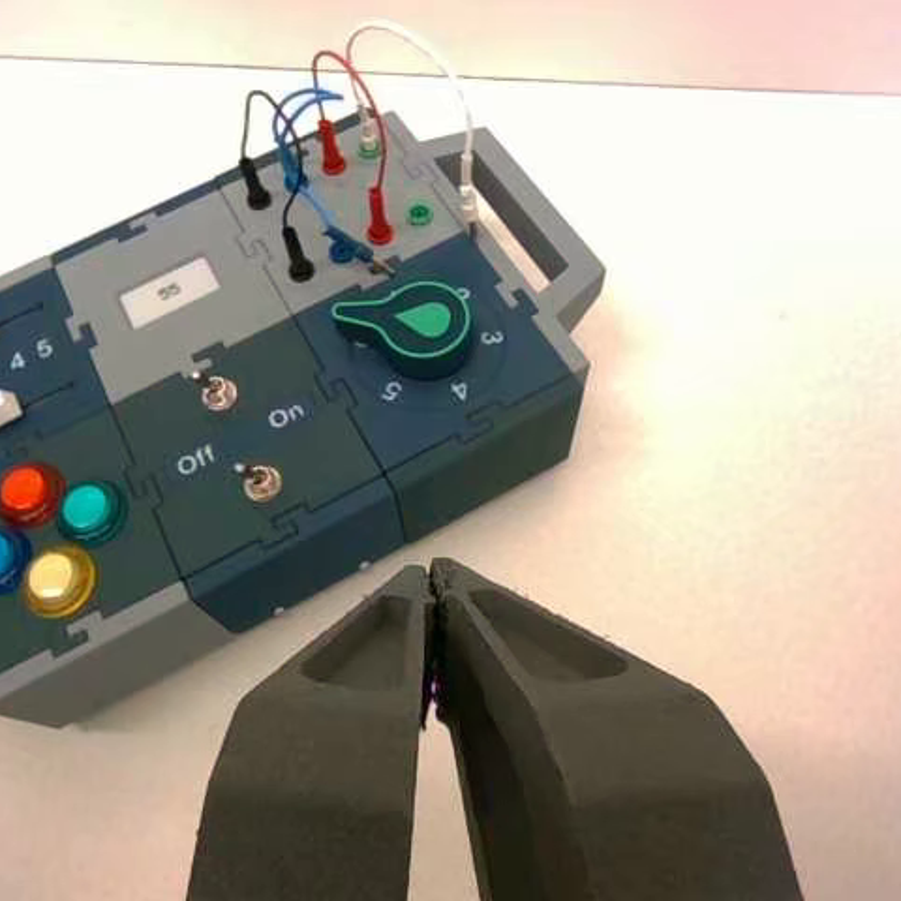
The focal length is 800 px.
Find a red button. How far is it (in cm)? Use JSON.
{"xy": [32, 483], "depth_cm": 36.2}
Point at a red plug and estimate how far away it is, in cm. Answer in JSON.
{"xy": [325, 126], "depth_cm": 44.1}
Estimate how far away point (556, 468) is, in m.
0.438
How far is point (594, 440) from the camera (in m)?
0.443
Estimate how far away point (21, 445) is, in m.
0.381
